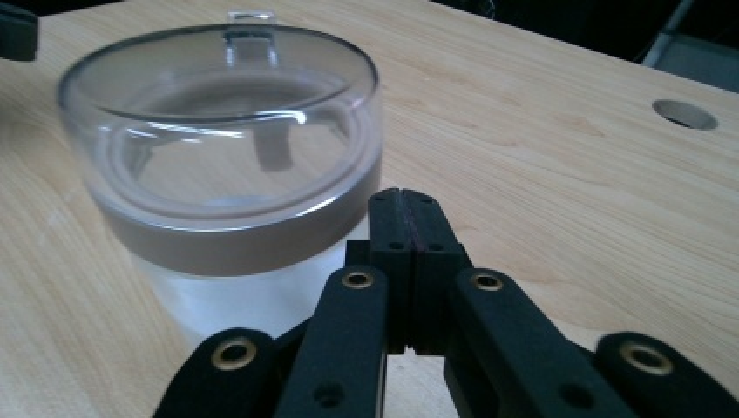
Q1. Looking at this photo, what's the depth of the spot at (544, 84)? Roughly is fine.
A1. 343 millimetres

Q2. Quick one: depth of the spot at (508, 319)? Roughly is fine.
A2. 62 millimetres

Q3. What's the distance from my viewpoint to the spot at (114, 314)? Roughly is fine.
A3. 161 millimetres

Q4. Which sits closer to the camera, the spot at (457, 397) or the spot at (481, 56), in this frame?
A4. the spot at (457, 397)

